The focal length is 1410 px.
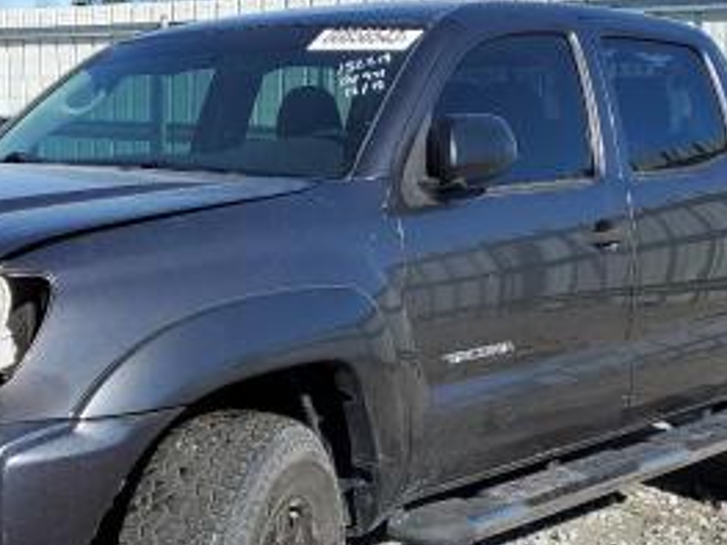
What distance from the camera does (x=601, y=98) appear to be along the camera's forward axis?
4.74 metres

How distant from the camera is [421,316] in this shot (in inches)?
148

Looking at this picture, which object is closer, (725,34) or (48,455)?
(48,455)

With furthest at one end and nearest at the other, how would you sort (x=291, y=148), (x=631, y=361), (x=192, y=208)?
(x=631, y=361)
(x=291, y=148)
(x=192, y=208)

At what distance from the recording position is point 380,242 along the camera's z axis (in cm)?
368

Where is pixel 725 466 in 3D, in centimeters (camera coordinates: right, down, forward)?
(153, 83, 620)

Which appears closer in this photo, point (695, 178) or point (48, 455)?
point (48, 455)

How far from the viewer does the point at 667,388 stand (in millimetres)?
4974

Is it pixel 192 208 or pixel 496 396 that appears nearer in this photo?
pixel 192 208

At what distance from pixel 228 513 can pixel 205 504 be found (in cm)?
5

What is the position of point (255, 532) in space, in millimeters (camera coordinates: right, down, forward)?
(-241, 583, 3137)

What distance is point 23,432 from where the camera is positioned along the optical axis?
2.83 metres

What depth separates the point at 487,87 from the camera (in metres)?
4.30

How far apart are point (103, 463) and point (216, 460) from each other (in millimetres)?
328

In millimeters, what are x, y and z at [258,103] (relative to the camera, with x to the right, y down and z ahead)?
(-313, -498, 4192)

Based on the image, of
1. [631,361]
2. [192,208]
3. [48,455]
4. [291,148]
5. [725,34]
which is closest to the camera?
[48,455]

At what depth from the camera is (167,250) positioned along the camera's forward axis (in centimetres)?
315

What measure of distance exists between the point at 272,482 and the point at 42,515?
1.89 ft

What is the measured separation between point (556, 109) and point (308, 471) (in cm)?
174

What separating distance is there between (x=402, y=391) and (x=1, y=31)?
13.9 m

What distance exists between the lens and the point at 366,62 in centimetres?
408

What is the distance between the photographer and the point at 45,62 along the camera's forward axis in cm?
1603

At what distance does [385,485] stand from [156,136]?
131 cm
